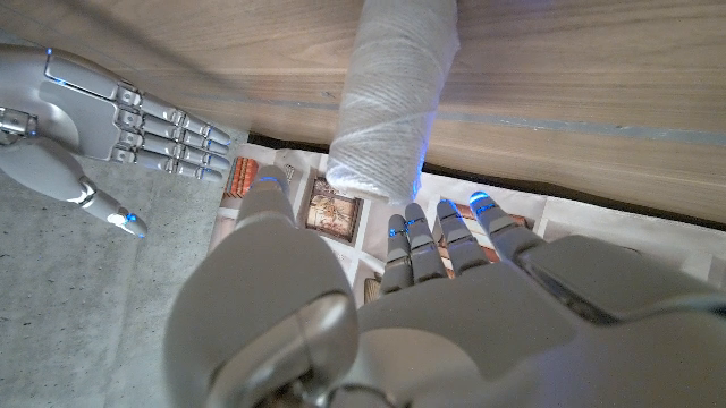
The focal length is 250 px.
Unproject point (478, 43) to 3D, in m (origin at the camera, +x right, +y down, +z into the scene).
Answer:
(0.068, -0.096, 0.151)

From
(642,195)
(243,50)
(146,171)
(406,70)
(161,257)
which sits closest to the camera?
(406,70)

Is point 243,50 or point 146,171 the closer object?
point 243,50

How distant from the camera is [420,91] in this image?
114 mm

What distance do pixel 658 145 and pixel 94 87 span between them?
502 millimetres

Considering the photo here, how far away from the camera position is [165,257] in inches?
30.86

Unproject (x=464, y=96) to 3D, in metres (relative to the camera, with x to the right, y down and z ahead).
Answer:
(0.086, -0.094, 0.215)

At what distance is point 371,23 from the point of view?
4.63 inches

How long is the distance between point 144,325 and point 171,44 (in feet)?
2.732

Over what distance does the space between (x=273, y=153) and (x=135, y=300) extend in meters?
0.577

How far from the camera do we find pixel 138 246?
720 mm

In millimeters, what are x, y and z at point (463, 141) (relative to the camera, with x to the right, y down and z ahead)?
(125, -88, 317)

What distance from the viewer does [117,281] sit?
69.7cm

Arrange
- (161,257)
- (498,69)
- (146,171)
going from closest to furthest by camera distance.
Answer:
(498,69)
(146,171)
(161,257)

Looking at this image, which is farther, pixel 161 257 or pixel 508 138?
pixel 161 257

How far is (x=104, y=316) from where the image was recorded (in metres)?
0.692

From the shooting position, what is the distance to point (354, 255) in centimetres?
56.1

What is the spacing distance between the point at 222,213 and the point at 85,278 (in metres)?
0.351

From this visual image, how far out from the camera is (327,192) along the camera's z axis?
58.7cm

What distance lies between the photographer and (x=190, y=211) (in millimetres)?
814

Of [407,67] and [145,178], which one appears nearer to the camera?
[407,67]

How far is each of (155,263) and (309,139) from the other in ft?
1.985

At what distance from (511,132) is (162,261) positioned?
3.147 ft
